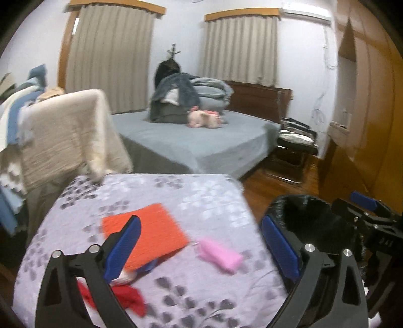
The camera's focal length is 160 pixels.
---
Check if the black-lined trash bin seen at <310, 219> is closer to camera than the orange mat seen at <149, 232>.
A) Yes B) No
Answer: B
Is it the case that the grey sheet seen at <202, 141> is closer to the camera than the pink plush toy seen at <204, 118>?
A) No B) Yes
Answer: B
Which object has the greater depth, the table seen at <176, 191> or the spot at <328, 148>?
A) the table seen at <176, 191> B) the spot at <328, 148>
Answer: B
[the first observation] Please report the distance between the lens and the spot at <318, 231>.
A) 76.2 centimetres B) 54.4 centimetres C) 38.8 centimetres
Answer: C
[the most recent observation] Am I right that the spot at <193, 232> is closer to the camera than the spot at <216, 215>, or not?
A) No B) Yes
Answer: B
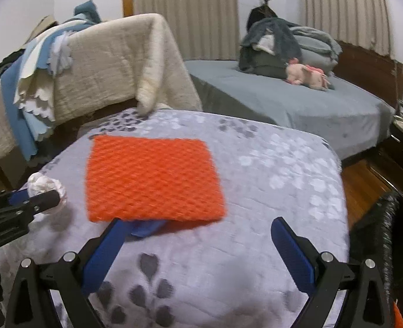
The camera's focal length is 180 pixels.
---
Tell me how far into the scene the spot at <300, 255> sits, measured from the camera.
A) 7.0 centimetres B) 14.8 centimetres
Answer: A
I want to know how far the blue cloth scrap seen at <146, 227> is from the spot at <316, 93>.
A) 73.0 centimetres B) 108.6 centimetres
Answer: B
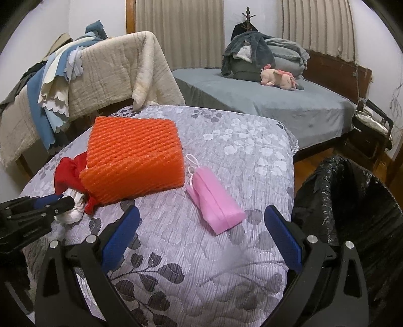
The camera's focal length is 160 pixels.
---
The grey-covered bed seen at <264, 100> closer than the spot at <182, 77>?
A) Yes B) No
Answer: A
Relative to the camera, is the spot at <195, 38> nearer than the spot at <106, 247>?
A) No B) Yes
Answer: A
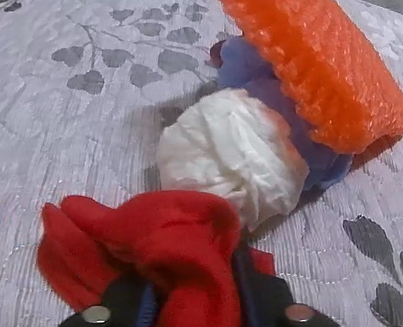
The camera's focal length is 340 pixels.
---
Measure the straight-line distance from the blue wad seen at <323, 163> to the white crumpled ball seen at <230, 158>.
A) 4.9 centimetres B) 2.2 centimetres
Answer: A
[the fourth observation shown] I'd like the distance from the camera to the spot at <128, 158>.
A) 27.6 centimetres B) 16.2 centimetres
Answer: B
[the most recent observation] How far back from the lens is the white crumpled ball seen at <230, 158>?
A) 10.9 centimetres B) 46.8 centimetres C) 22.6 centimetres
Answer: A
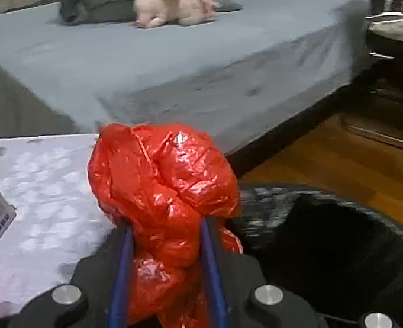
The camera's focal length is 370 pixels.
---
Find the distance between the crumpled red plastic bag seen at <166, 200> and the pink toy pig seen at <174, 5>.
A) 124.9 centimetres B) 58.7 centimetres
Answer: A
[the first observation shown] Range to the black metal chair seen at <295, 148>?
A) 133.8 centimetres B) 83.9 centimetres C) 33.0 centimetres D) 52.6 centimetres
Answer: A
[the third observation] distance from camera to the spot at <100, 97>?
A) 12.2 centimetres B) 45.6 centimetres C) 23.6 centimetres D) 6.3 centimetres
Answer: B
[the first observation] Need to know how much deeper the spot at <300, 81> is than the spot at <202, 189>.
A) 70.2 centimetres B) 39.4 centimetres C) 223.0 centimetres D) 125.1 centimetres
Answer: D
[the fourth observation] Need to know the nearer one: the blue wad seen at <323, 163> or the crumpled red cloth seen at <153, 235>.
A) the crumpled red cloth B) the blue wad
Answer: A
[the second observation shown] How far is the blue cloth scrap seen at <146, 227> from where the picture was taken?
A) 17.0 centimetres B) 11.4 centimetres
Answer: A
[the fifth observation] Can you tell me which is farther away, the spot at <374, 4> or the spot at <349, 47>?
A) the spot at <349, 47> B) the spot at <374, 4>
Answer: A
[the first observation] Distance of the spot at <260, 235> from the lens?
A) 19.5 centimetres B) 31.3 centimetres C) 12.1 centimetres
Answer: B
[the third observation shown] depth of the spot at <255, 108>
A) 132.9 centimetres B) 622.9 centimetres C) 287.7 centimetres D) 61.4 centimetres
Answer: D
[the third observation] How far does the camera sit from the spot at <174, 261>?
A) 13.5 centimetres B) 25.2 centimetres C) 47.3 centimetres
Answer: A
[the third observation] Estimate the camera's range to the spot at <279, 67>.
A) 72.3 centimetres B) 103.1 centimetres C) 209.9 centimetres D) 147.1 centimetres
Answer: B
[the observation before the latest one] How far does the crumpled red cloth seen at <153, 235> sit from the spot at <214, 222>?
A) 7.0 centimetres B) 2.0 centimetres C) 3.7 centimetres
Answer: B
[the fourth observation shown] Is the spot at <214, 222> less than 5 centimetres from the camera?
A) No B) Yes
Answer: A
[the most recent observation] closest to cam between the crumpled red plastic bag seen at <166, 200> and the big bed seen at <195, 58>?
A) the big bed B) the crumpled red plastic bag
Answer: B
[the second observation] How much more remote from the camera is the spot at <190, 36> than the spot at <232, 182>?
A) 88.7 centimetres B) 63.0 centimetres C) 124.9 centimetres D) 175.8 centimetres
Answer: D
